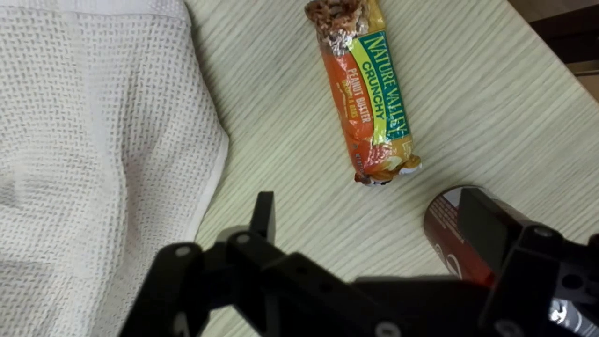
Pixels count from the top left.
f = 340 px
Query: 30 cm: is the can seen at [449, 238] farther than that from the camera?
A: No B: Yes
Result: A
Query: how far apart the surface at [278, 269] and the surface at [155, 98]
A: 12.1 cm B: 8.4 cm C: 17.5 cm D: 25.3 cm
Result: C
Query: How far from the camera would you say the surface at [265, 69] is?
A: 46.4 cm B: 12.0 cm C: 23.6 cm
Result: C
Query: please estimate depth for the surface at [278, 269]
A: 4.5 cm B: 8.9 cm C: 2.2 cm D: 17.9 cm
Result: B
